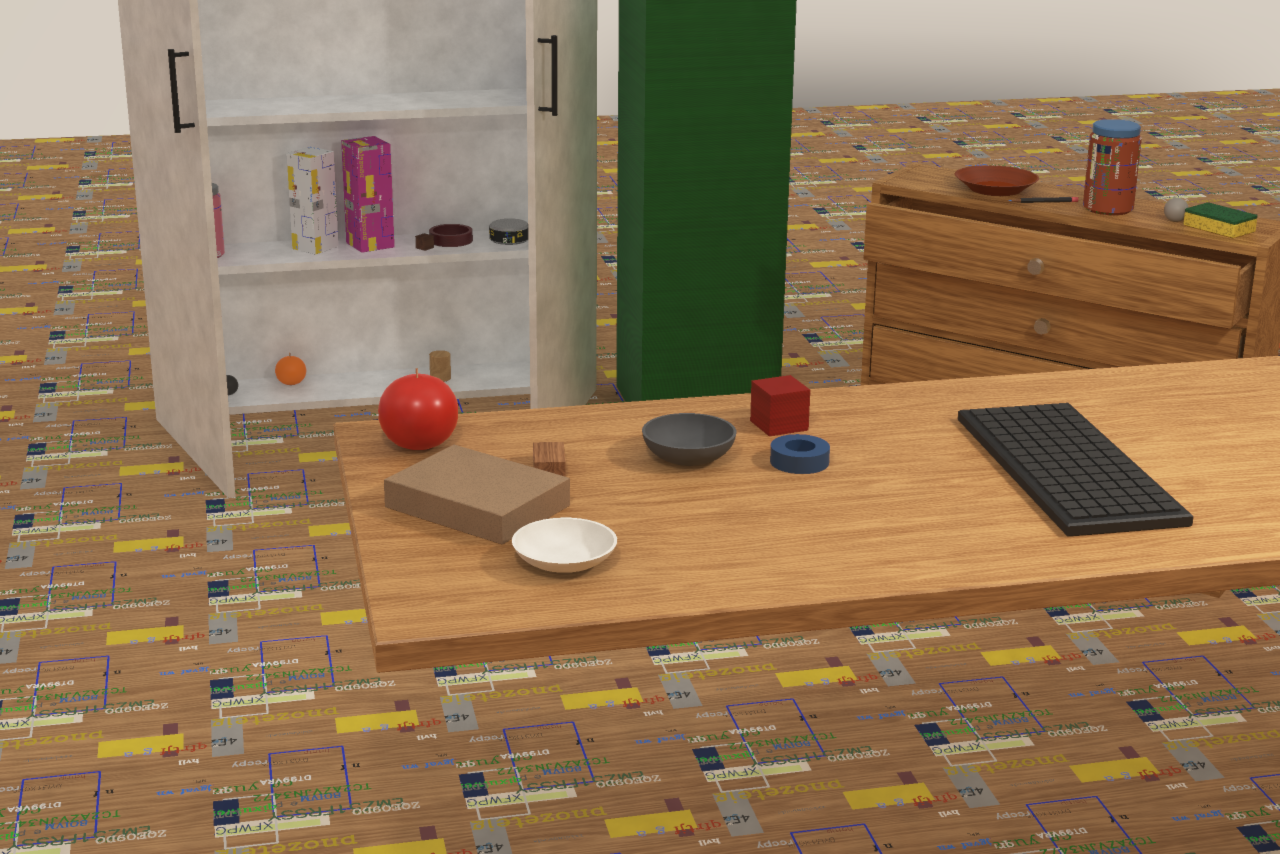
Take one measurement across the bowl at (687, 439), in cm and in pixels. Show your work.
Actual span ≈ 9.4 cm
Opposite edges: (644, 439), (734, 439)
Span in pixels = 734 − 644 = 90 px
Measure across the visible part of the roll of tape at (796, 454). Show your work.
Actual span ≈ 6.1 cm
Opposite edges: (770, 454), (829, 454)
Span in pixels = 829 − 770 = 59 px
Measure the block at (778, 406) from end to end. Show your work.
Actual span ≈ 6.3 cm
Opposite edges: (751, 406), (809, 406)
Span in pixels = 809 − 751 = 58 px
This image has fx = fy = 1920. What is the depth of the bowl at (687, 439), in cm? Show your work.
Distance from the camera = focal length × actual span / span in pixels = 1920 × 9.4 / 90 = 200.5 cm
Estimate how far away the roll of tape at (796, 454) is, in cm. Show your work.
Distance from the camera = focal length × actual span / span in pixels = 1920 × 6.1 / 59 = 198.5 cm
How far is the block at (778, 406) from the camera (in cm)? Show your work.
Distance from the camera = focal length × actual span / span in pixels = 1920 × 6.3 / 58 = 208.6 cm
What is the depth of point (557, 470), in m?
1.953
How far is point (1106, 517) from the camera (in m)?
1.850
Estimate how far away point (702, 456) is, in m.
1.961
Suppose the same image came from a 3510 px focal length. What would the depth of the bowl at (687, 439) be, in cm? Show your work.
Distance from the camera = focal length × actual span / span in pixels = 3510 × 9.4 / 90 = 366.6 cm
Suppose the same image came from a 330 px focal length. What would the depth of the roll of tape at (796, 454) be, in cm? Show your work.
Distance from the camera = focal length × actual span / span in pixels = 330 × 6.1 / 59 = 34.1 cm
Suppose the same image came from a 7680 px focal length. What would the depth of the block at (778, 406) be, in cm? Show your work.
Distance from the camera = focal length × actual span / span in pixels = 7680 × 6.3 / 58 = 834.2 cm
